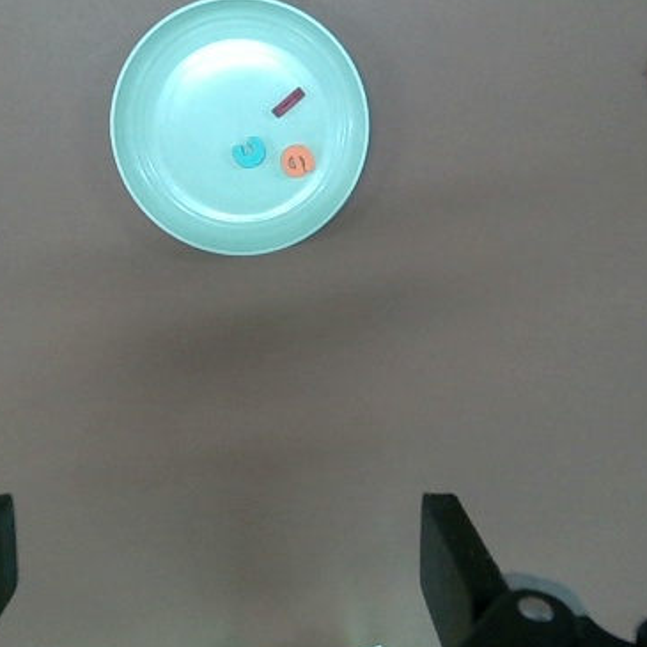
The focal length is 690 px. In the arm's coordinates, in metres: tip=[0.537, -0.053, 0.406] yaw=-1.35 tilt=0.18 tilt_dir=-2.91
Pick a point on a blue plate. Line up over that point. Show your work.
Blue plate: pixel (206, 80)
Going straight down, the gripper lands at: (249, 192)
Gap right in the image: about -0.031 m
Gap up in the image: about 0.089 m
Image right, in the arm's axes = (cos(yaw), sin(yaw)) = (cos(-1.35), sin(-1.35)) = (0.219, -0.976)
Image up, in the arm's axes = (-sin(yaw), cos(yaw)) = (0.976, 0.219)
Move = gap right * image right + gap up * image up = -0.031 * (0.219, -0.976) + 0.089 * (0.976, 0.219) = (0.080, 0.050) m
Goal = tip + move = (0.537, -0.053) + (0.080, 0.050) = (0.617, -0.003) m
Distance to move = sqrt(0.080^2 + 0.050^2) = 0.094 m
Lined up to begin with (within 0.02 m)? 0.094 >= 0.02, so no
